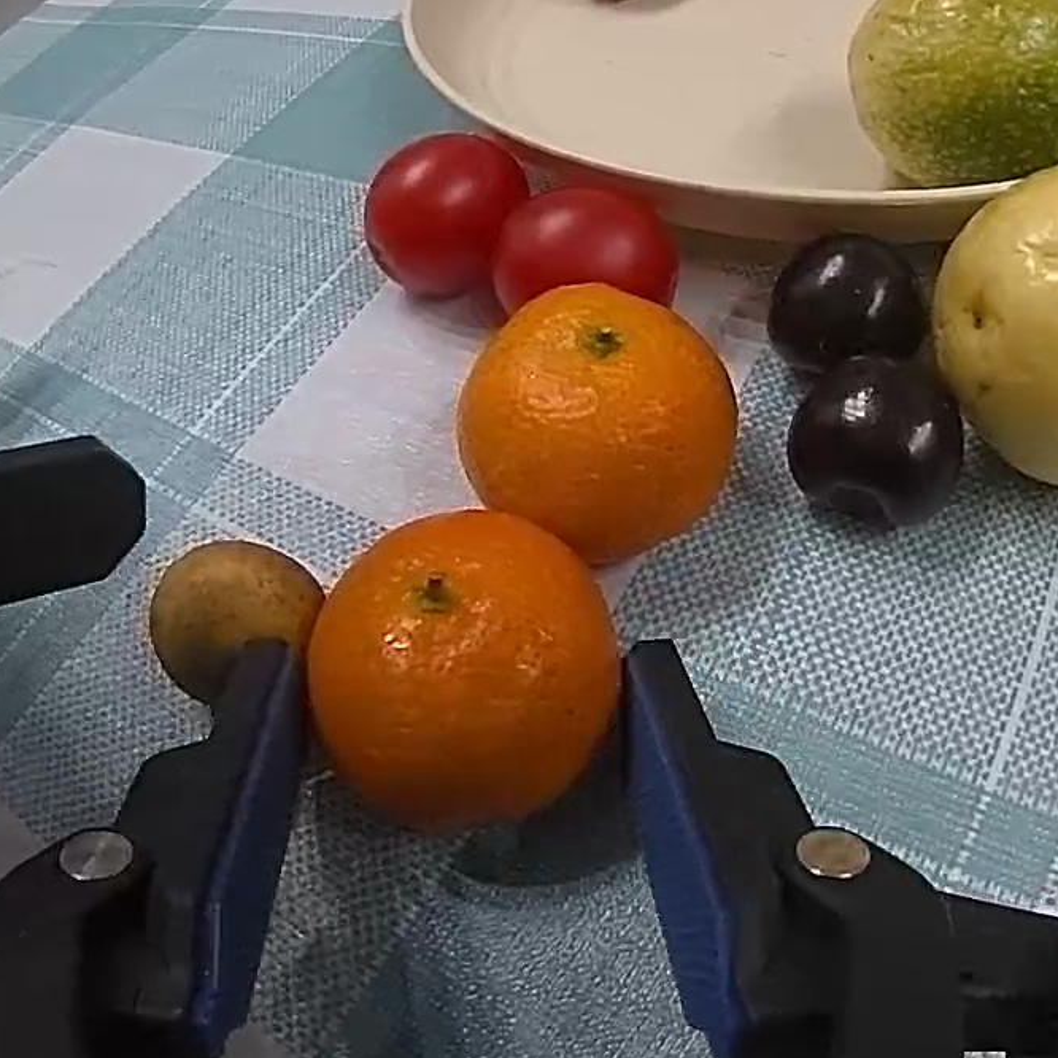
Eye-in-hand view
Of the two sideways gaps around the plate seen at (699, 92), is the gap to the left border the smaller one?
no

In a per-half count of items, which half's total, left or right, does the plate seen at (699, 92) add to?
right

